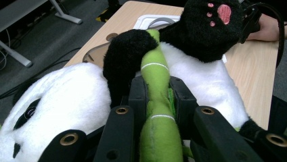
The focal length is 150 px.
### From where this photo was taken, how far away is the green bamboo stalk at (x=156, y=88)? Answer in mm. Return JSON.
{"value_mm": 91}

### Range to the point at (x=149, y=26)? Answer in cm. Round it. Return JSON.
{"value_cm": 54}

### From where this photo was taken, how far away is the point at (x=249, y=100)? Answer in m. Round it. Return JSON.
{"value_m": 0.35}

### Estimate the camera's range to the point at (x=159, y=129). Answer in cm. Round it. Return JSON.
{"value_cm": 7}

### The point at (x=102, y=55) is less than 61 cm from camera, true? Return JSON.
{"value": true}

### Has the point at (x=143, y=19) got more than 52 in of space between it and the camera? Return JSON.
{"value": false}

